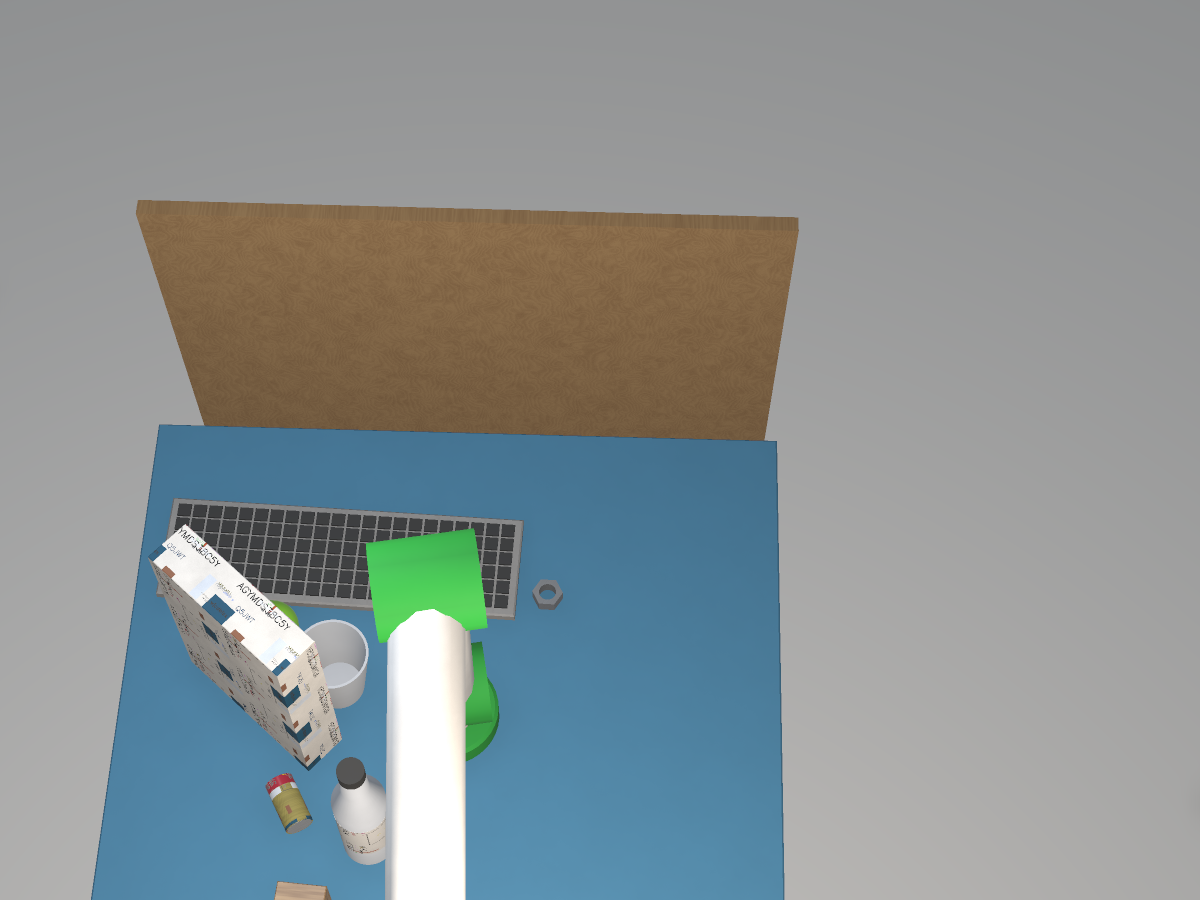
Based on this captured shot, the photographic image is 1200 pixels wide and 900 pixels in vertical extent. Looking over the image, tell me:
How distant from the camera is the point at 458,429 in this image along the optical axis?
9.809 feet

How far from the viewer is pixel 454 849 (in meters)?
1.84

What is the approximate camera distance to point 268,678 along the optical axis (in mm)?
2216

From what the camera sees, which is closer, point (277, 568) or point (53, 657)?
point (277, 568)

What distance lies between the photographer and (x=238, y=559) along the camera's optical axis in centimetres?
254.0

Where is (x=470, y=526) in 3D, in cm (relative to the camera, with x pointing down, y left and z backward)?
(9.4, 15.9, -256.8)

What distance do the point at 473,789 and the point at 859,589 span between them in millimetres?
1088

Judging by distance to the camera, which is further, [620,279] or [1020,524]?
[1020,524]

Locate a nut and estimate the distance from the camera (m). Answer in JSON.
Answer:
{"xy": [547, 586], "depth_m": 2.534}

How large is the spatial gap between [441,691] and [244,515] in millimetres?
778

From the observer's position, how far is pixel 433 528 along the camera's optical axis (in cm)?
256.2

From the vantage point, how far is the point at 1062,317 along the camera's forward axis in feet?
11.77

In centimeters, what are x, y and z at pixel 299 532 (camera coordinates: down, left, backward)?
(10.1, 36.7, -255.8)

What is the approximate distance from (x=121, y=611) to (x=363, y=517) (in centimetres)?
89.2

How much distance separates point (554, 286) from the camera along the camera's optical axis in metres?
2.65

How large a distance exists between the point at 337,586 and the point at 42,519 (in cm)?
103.9

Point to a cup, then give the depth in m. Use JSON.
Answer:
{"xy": [341, 659], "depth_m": 2.486}

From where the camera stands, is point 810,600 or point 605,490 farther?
point 810,600

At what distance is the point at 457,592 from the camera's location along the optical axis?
1873mm
